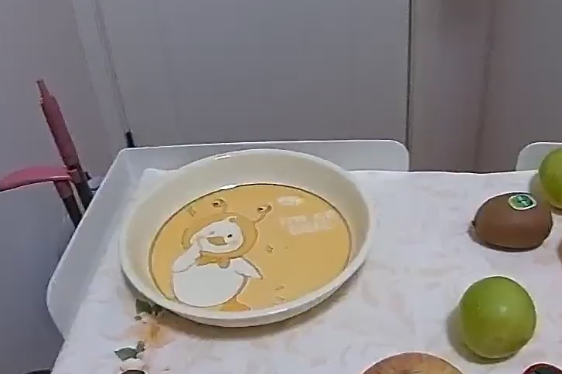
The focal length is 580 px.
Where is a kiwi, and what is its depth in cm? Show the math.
Location: (508, 219)
Edge pixels: (473, 221), (552, 221)
Size in the image = 552 - 473 = 79 px
Actual size ≈ 6.5 cm
Distance = focal length × actual size / size in the image = 580 × 6.5 / 79 = 47.7 cm
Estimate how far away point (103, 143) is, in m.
1.47
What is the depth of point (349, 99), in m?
1.45
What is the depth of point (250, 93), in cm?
143.9
